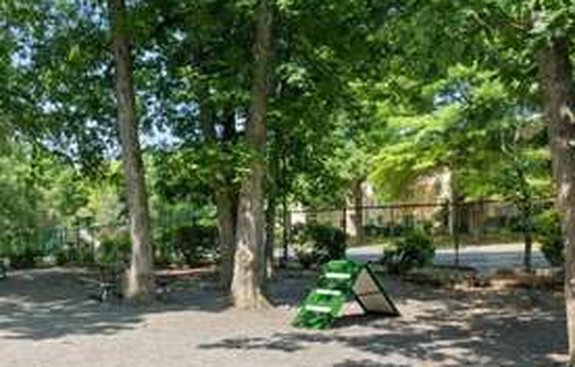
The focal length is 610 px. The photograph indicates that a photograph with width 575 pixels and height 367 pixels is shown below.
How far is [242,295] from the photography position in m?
10.9

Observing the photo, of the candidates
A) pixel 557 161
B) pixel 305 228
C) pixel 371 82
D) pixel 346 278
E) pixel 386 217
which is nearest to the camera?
pixel 557 161

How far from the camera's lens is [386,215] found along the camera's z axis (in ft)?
138

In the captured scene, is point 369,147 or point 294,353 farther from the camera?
point 369,147

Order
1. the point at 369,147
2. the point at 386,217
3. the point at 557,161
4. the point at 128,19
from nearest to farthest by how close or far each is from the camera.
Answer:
the point at 557,161, the point at 128,19, the point at 369,147, the point at 386,217

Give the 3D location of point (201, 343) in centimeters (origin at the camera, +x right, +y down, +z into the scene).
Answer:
(-109, 201, 745)

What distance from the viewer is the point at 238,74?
42.7 feet

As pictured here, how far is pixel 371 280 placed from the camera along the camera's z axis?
10.1 metres

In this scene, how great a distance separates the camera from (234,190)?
47.1 feet

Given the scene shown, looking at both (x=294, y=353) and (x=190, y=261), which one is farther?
(x=190, y=261)

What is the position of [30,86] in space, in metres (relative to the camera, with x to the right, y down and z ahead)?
(-8.49, -3.26, 19.26)

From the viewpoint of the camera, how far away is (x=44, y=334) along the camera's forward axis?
303 inches

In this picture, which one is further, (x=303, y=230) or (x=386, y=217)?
(x=386, y=217)

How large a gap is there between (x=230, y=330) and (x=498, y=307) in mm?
4924

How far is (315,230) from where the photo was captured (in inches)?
846

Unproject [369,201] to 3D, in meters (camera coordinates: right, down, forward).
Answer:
(5.84, 1.58, 49.21)

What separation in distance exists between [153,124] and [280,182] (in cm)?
411

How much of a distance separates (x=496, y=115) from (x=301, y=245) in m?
9.28

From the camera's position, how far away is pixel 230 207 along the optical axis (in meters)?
14.7

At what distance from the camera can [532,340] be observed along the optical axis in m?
8.03

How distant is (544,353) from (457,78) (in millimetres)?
11599

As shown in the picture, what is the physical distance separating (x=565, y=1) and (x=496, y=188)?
14.5 m

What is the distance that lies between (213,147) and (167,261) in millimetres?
13606
